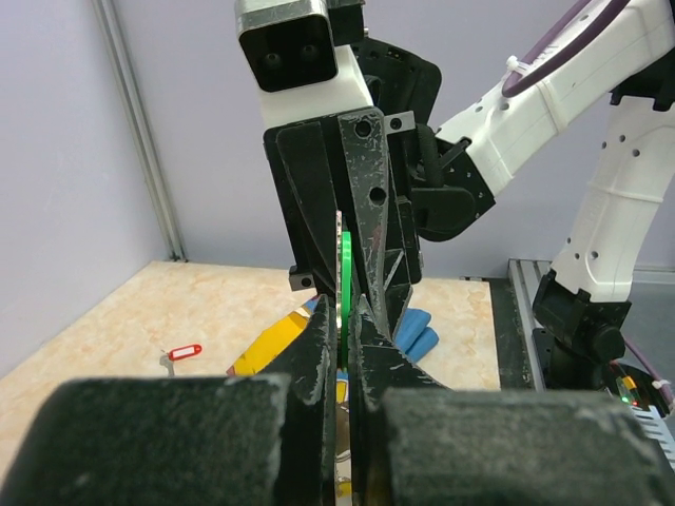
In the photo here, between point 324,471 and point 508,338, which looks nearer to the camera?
point 324,471

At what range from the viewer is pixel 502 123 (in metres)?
0.30

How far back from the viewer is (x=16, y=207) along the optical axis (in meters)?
0.62

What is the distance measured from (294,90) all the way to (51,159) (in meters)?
0.65

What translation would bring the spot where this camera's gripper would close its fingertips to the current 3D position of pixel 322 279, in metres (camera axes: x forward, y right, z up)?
(0.047, -0.011, 0.007)

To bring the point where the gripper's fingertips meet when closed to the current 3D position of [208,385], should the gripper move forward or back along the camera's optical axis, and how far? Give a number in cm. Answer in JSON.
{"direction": "back", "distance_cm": 11.5}

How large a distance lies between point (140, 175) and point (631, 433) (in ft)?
3.15

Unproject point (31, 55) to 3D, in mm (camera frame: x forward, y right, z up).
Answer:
(622, -475, 302)

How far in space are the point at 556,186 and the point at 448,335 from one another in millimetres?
329

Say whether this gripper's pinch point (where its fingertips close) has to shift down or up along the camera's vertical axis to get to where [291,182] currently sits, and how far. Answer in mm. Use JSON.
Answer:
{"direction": "up", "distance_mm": 52}

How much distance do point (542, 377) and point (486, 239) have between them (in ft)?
1.04

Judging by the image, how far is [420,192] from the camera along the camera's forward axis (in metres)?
0.29

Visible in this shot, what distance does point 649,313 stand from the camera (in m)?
0.62

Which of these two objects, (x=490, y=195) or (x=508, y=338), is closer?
(x=490, y=195)

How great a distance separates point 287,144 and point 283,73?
35mm

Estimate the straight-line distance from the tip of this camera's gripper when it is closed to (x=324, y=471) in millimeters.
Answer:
90

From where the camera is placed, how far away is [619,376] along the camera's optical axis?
0.52 metres

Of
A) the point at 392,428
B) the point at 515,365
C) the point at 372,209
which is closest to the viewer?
the point at 392,428

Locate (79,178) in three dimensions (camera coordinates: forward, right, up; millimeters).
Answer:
(721, -465, 132)

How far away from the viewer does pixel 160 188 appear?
88.5 cm

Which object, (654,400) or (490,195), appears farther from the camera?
(654,400)

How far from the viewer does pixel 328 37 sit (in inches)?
7.22

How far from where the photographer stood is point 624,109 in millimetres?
360

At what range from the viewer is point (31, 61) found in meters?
0.62

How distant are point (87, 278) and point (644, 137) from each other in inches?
33.16

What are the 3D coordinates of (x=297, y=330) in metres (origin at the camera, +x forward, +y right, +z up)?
(0.603, -0.066, -0.112)

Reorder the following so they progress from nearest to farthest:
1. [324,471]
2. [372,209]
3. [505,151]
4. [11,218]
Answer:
[324,471], [372,209], [505,151], [11,218]
